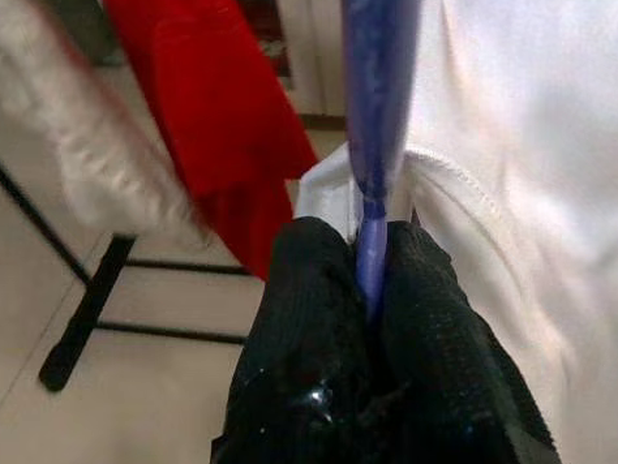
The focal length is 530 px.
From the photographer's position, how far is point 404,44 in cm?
6.0

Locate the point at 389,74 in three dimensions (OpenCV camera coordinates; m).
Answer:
(0.009, -0.019, 0.061)

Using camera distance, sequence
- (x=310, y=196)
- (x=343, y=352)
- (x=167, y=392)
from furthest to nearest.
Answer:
(x=167, y=392)
(x=310, y=196)
(x=343, y=352)

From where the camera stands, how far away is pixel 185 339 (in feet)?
3.049

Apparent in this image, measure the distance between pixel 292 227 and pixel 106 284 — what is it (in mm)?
1031

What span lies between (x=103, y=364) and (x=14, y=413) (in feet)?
0.501

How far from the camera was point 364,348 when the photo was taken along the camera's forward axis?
6.8 centimetres

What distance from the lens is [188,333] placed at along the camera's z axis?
0.924 meters

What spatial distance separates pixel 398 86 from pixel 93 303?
3.426ft

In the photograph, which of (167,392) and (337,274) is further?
(167,392)

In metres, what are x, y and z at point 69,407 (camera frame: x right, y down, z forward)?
(-0.393, 0.287, 0.884)

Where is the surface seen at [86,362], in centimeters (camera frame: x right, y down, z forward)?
(-38.6, 22.6, 92.9)

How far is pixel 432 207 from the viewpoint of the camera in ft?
0.422

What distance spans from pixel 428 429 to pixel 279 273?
29 millimetres

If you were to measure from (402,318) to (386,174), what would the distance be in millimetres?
21

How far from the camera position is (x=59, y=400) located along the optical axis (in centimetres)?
89.2

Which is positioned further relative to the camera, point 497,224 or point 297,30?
point 297,30

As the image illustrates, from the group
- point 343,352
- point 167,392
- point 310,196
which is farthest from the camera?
point 167,392

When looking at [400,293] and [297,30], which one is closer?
[400,293]

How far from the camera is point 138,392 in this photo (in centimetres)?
87.9

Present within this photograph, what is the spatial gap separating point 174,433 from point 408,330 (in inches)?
33.59

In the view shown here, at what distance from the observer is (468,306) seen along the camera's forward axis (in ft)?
0.233

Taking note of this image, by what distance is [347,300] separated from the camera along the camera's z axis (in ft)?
0.227
